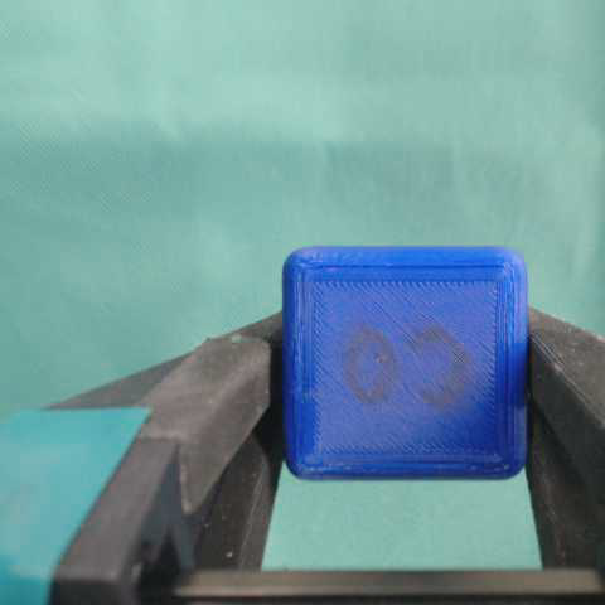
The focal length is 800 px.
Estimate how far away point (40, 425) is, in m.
0.10
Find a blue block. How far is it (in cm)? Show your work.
Position in the image: (405, 339)
Edges: (284, 362), (526, 362)
Size in pixels = 526 - 284 = 242 px
Real size: about 3.9 cm
Depth = focal length * real size / size in pixels = 800 * 3.9 / 242 = 12.9 cm
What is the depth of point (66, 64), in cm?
27.3
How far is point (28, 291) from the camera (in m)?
0.27
